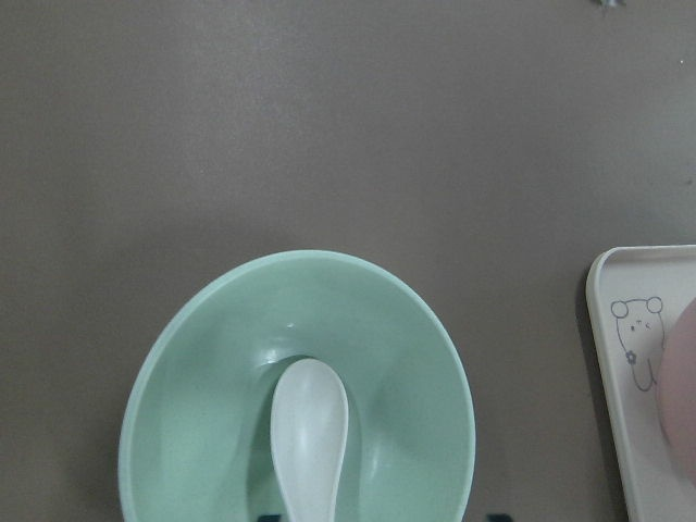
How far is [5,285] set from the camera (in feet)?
0.626

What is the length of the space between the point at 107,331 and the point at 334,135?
148mm

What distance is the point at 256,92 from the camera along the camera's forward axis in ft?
0.835

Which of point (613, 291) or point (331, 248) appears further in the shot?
point (613, 291)

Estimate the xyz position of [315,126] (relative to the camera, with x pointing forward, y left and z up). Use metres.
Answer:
(0.267, 0.017, 0.073)

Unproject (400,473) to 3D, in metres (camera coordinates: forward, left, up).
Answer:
(0.219, -0.023, -0.091)

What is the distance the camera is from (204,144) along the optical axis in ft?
0.780

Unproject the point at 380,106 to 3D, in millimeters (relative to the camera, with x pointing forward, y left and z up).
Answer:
(289, -18, 90)

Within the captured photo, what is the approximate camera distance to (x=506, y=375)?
29.4 cm

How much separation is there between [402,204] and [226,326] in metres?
0.132

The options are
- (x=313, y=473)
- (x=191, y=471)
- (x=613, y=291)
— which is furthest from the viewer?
(x=613, y=291)

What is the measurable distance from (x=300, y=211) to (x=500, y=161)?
14.7 cm

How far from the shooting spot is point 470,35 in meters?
0.335

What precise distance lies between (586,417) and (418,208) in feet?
0.562

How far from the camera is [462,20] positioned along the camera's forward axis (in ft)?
1.097

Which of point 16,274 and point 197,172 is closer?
point 16,274

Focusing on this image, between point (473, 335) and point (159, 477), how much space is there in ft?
0.600

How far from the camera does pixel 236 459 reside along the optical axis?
203 mm

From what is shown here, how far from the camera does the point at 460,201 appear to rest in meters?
0.303

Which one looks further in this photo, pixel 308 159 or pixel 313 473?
pixel 308 159

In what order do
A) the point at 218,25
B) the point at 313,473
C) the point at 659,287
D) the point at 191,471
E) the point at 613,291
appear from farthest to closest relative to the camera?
the point at 659,287
the point at 613,291
the point at 218,25
the point at 313,473
the point at 191,471

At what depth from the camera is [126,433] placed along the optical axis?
5.92 inches

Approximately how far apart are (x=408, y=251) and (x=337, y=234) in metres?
0.043
